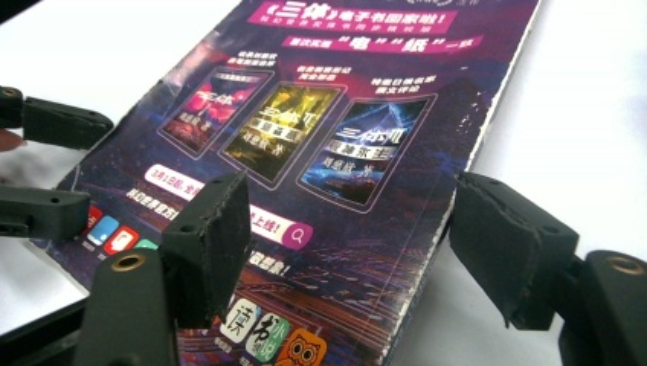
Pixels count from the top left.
Need depth of pixel 568,349 from the camera. (in mm) Just the number.
Answer:
64
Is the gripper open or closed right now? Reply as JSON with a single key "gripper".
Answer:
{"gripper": "open"}
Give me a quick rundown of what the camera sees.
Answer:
A dark purple printed magazine or book with Chinese text lies on a plain white surface, showing three small cover images in pink, yellow and blue. Its edges look worn, and there are some colourful app-style icons near the bottom. Black gripper fingers reach into view from the left and right.
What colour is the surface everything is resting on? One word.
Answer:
White
What's farther from the viewpoint: the magazine located at 328,153 or pixel 315,349?
Answer:
magazine located at 328,153
